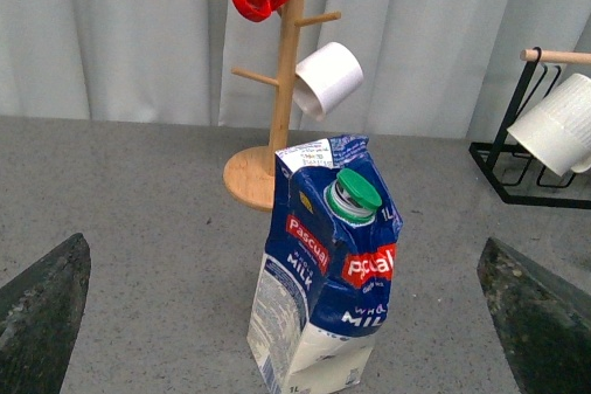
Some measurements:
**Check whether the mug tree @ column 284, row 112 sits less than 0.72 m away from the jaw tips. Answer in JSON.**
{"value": true}

